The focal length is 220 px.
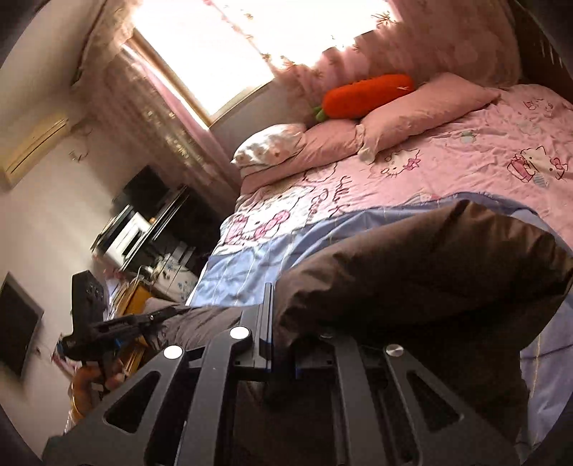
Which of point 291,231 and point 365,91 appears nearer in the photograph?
point 291,231

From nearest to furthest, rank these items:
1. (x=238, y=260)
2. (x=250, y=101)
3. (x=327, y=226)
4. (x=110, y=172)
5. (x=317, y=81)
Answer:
(x=327, y=226), (x=238, y=260), (x=317, y=81), (x=250, y=101), (x=110, y=172)

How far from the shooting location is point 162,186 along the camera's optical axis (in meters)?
1.812

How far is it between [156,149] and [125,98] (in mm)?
543

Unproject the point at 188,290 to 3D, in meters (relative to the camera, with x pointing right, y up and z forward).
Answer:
(-0.748, -0.438, 1.584)

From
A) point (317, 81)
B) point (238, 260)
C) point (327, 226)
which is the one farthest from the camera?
point (317, 81)

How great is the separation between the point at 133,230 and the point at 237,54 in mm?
1386

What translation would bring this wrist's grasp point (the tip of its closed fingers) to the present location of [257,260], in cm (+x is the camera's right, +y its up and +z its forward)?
(-8.2, -4.4, 55.7)

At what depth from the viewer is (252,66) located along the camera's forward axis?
1033 millimetres

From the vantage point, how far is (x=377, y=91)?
2.603 ft

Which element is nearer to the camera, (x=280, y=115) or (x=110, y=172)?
(x=280, y=115)

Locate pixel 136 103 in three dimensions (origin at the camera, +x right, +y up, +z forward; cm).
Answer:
(-106.2, 94.4, 111.4)

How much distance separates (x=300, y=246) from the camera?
0.595 m

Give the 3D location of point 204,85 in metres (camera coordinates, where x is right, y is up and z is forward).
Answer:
(-0.558, 1.051, 1.225)

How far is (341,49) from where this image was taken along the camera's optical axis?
0.790 m

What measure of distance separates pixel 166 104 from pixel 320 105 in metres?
1.043

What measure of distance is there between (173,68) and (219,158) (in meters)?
0.841

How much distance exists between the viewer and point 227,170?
153.8 centimetres

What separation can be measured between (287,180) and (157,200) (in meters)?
1.386

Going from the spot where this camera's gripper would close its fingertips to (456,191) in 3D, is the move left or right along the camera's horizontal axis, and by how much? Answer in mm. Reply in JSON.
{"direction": "right", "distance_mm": 410}

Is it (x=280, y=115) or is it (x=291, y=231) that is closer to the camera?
(x=291, y=231)

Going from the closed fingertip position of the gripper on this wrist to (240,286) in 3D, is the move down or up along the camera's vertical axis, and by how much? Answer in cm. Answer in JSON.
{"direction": "down", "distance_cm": 12.0}

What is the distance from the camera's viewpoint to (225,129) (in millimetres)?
1373

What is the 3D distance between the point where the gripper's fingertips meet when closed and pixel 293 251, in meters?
0.467

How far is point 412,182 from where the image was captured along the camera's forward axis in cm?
51.6

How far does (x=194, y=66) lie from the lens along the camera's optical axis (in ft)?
3.643

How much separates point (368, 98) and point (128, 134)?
1862 millimetres
